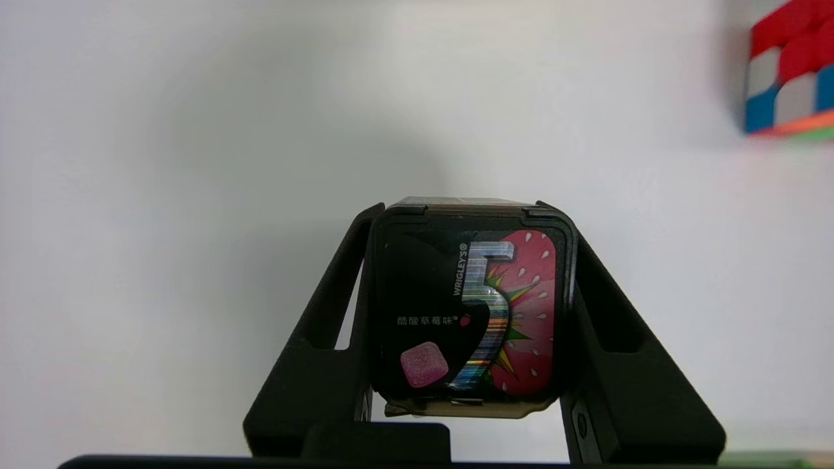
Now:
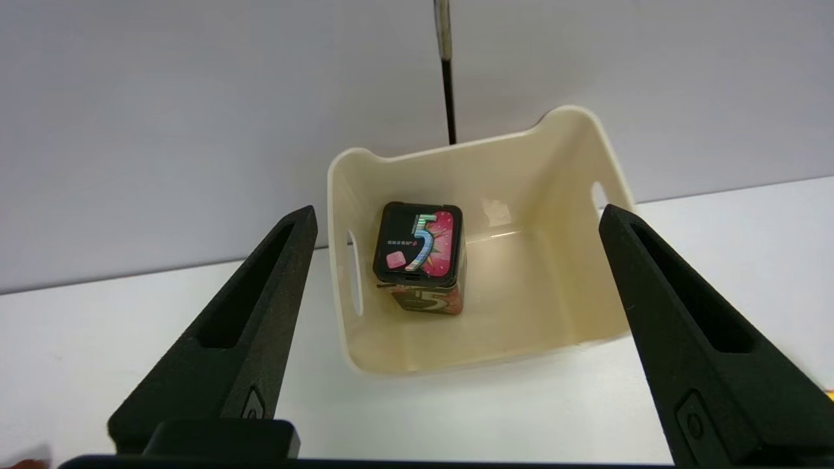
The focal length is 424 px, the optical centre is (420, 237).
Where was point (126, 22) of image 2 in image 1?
out of view
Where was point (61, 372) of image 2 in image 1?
out of view
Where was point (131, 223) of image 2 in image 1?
out of view
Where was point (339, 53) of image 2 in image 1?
out of view
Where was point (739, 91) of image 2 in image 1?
out of view
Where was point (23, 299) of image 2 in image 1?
out of view
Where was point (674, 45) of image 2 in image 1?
out of view
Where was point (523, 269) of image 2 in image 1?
out of view
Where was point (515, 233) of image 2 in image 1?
out of view
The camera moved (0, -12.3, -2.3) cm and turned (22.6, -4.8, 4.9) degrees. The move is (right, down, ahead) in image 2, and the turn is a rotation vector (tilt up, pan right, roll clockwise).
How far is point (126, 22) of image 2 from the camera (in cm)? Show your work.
Same point in image 1: out of view, so can't triangulate
Depth by eye ≈ 14.2 cm
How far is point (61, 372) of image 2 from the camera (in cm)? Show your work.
Same point in image 1: out of view, so can't triangulate
Depth by eye ≈ 30.2 cm
